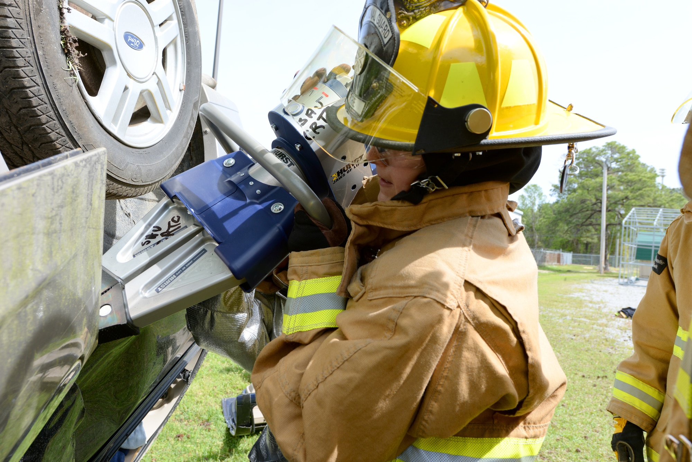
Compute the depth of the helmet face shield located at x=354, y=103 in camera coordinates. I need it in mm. Approx. 783 millimeters.
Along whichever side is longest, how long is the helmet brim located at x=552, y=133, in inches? Approx. 14.5 inches.
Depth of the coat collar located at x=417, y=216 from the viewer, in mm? Approx. 717 millimeters.
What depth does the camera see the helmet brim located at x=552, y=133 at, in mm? Approx. 762 millimeters.
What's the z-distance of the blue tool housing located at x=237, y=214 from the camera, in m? Approx. 0.802 meters.
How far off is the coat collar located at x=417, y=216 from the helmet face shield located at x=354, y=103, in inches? Approx. 7.1 inches.
